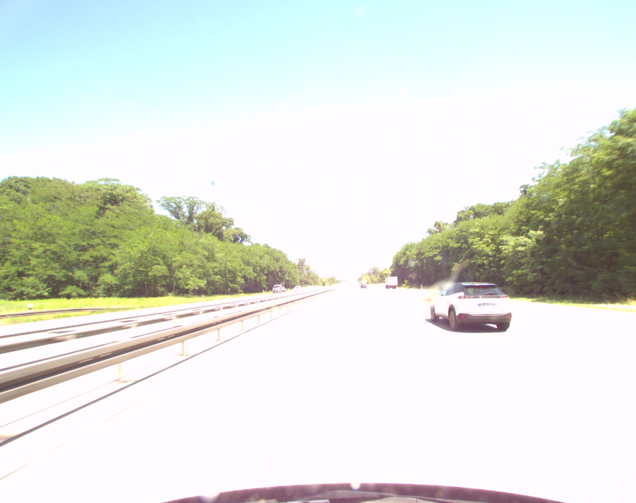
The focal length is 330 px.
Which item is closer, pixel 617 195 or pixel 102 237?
pixel 617 195

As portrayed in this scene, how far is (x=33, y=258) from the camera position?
6342cm

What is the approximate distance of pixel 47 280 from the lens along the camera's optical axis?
69254 millimetres

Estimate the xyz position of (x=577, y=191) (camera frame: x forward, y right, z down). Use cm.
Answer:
(2713, 2227, -498)

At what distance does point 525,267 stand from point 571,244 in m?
4.15

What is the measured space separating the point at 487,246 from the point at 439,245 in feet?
59.9

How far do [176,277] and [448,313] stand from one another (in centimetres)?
6320

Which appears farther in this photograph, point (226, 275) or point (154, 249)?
point (226, 275)

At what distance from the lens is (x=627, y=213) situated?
2034 centimetres

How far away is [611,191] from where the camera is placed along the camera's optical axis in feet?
71.4

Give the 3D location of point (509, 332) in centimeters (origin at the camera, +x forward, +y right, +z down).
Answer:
(939, 580, 242)

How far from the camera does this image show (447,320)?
1106cm

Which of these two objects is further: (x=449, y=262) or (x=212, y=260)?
(x=212, y=260)

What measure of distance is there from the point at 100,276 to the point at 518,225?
68.0 meters

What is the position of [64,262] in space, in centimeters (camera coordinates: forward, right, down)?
(6617, -4634, 239)

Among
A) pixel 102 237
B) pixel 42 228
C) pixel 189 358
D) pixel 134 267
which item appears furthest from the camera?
pixel 102 237

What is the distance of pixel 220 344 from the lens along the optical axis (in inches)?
352

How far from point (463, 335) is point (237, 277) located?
2919 inches

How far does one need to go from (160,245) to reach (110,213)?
2320 cm

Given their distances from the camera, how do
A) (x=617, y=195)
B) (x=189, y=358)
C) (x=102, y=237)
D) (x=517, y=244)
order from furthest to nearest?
1. (x=102, y=237)
2. (x=517, y=244)
3. (x=617, y=195)
4. (x=189, y=358)

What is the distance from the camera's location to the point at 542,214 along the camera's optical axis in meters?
31.4

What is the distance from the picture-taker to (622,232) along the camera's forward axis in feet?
64.7

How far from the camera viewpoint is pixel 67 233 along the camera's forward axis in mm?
64065
